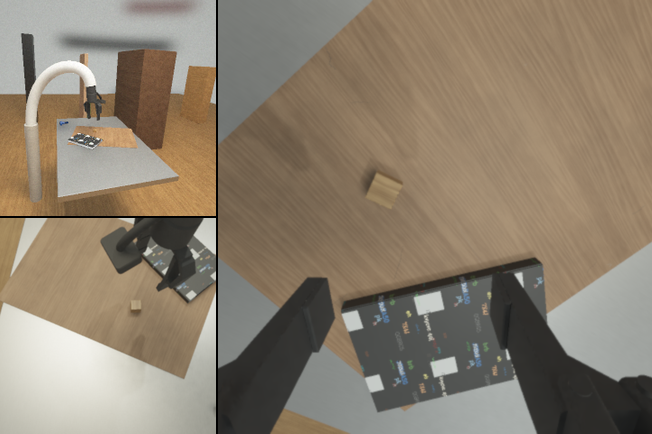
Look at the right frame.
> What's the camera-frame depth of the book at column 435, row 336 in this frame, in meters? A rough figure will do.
0.23 meters
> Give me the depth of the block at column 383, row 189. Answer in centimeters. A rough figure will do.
18 centimeters
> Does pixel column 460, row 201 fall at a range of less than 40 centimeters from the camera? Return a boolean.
True
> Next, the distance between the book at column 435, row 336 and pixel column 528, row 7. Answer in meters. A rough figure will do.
0.26 meters
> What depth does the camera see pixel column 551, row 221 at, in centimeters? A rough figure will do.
22 centimeters
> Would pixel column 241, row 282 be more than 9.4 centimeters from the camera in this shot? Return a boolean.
True
